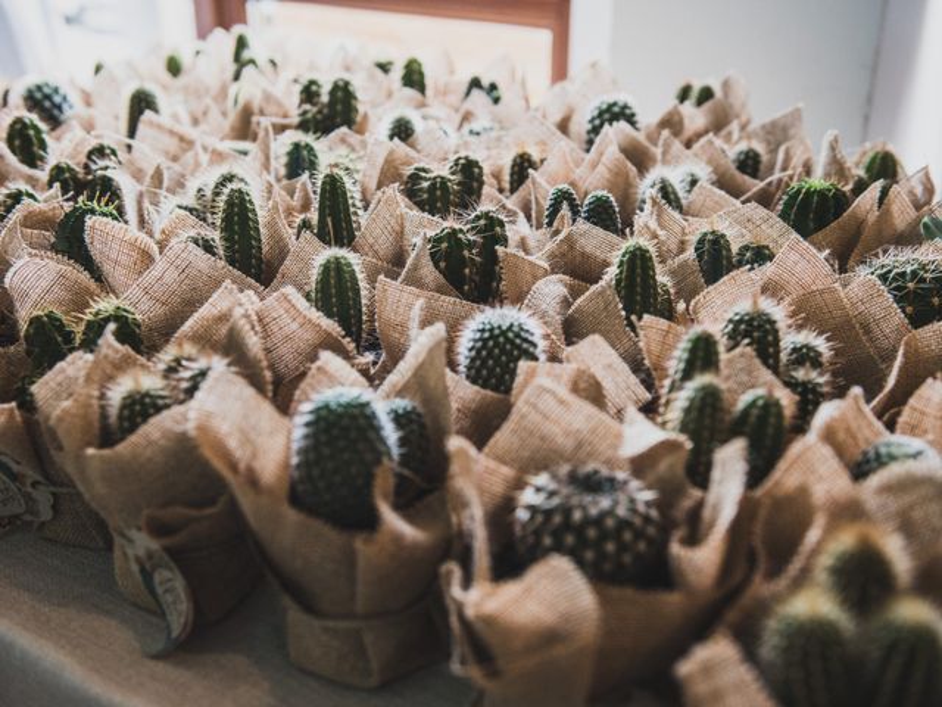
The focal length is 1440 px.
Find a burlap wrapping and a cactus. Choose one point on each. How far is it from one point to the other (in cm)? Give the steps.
Burlap wrapping: pixel (331, 564), depth ~ 48.4 cm
Cactus: pixel (592, 523), depth ~ 45.8 cm
Gap across the image ~ 8.7 cm
Depth gap = 48.4 - 45.8 = 2.6 cm
Total distance = sqrt(gap across the image**2 + depth gap**2) = sqrt(8.7**2 + 2.6**2) = 9.1 cm
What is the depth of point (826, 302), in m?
0.612
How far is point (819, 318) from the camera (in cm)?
61.6
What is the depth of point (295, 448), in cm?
49.4
